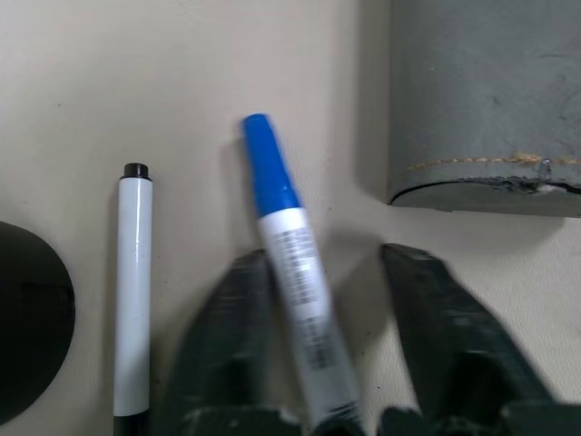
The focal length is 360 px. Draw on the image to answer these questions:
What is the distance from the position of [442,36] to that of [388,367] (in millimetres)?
93

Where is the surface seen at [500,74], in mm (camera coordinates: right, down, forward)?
(51, -35, 86)

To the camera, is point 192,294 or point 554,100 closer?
point 554,100

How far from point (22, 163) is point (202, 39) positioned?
0.077 meters

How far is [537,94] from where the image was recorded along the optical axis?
8.3cm

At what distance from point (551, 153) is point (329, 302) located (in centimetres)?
6.5

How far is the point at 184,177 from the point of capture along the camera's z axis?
0.118m

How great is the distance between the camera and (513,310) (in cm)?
10.6

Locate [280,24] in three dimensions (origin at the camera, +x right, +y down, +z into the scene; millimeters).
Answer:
(-3, -71, 129)

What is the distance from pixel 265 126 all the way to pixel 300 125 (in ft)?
0.040

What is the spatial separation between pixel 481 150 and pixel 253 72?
0.080m

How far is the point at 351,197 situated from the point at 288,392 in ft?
0.202

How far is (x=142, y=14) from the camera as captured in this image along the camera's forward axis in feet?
0.443

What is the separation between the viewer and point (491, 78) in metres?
0.087

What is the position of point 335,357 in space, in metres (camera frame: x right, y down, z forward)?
(0.012, 0.037, 0.095)

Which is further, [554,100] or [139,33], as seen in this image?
[139,33]

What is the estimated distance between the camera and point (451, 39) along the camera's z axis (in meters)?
0.094

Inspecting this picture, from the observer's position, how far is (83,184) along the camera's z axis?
118mm

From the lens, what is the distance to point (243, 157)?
11.8 centimetres

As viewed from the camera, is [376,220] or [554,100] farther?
[376,220]

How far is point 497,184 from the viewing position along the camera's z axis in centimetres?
8.3
